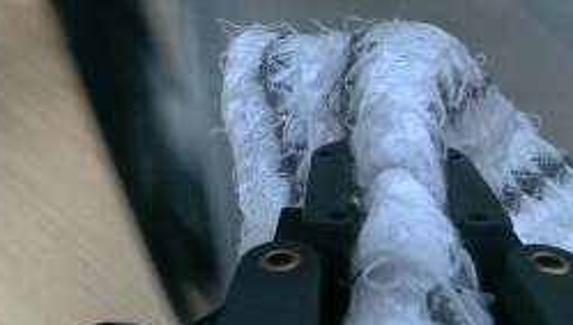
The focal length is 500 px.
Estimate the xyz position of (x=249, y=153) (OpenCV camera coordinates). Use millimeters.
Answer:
(-8, -2, 124)

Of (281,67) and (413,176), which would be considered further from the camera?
(281,67)

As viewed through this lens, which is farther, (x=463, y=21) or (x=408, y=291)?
(x=463, y=21)

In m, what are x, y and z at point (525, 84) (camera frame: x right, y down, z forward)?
(0.132, -0.043, 0.263)

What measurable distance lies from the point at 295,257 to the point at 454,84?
6.6 cm

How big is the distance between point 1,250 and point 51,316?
0.04 metres

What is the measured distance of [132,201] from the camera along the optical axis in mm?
202

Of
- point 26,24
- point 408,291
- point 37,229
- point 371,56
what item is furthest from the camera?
point 26,24

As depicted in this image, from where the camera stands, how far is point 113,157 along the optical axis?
21.9 centimetres

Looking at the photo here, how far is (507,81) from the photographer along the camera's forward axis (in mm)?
263

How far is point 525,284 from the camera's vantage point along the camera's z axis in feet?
0.21

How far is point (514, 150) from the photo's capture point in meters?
0.14

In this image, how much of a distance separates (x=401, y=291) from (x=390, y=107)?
0.129ft

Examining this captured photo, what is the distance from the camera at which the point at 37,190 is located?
205 mm

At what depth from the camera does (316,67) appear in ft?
0.42

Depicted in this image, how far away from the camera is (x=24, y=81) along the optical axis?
25.4 centimetres

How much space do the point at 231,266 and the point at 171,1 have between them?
197mm

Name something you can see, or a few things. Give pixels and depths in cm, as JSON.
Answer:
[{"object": "cloth", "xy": [399, 109], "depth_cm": 9.5}]
